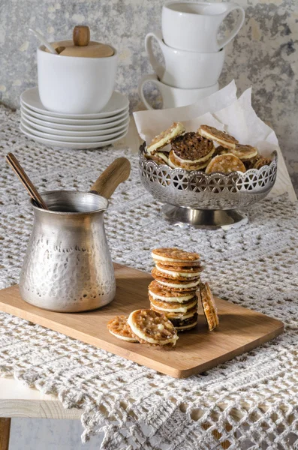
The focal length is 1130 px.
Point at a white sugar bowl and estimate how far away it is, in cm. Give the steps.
Position in the image: (76, 74)
Edge pixels: (49, 109), (102, 43)
Apparent size = √((102 - 49)² + (109 - 43)²) = 85 px
Physical size ≈ 12.1 cm
Depth = focal length · physical size / apparent size = 1130 · 12.1 / 85 = 160.9 cm
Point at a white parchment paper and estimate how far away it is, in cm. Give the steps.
Position in the image: (221, 119)
Edge pixels: (133, 113), (278, 143)
Apparent size = √((278 - 133)² + (143 - 113)²) = 148 px
Physical size ≈ 19.1 cm
Depth = focal length · physical size / apparent size = 1130 · 19.1 / 148 = 145.8 cm
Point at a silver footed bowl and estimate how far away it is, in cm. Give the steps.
Position in the image: (206, 186)
Edge pixels: (142, 181), (271, 187)
Apparent size = √((271 - 142)² + (187 - 181)²) = 129 px
Physical size ≈ 15.5 cm
Depth = focal length · physical size / apparent size = 1130 · 15.5 / 129 = 135.8 cm
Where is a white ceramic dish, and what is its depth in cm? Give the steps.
Position in the image: (74, 120)
Edge pixels: (21, 108), (124, 116)
Apparent size = √((124 - 21)² + (116 - 108)²) = 103 px
Physical size ≈ 15.0 cm
Depth = focal length · physical size / apparent size = 1130 · 15.0 / 103 = 164.6 cm
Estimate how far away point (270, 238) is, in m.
1.375
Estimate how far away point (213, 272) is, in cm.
127.4
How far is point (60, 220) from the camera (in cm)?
113.2
